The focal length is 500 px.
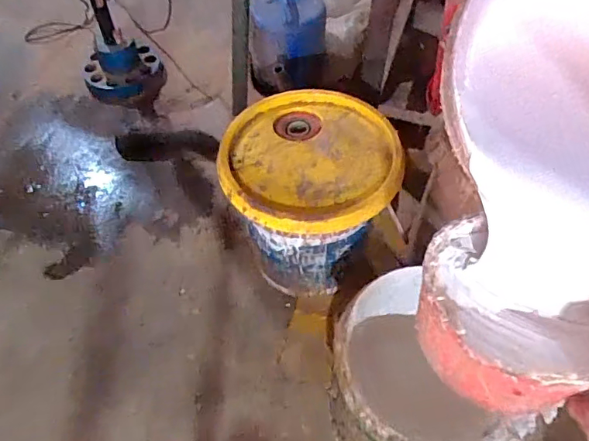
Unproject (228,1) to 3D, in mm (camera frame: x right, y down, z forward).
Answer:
(-203, -671, 1480)

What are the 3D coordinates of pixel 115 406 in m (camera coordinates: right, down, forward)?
(-0.305, 0.315, 0.878)

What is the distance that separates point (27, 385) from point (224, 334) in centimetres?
34.5

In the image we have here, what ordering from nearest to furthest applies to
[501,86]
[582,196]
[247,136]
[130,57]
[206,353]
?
[582,196]
[501,86]
[247,136]
[206,353]
[130,57]

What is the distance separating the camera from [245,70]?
1.172 metres

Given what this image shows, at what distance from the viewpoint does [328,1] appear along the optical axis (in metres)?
1.382

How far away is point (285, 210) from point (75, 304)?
1.681 ft

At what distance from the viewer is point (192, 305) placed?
0.976m

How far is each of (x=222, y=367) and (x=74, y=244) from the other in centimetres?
42.9

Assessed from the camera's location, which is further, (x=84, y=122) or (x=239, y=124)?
(x=84, y=122)

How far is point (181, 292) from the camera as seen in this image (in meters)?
0.996

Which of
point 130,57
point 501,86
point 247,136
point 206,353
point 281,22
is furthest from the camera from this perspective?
point 130,57

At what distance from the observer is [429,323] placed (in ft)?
1.491

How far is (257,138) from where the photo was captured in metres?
0.826

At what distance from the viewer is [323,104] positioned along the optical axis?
0.882 meters

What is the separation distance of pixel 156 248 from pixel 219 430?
1.274ft

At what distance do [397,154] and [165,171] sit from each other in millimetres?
612

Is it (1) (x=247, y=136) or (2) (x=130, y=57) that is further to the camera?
(2) (x=130, y=57)

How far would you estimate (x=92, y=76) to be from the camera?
1.265 meters

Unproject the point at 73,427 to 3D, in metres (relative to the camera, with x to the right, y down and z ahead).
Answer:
(-0.365, 0.340, 0.859)

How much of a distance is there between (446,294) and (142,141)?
2.927 feet

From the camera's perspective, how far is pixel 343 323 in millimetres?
733
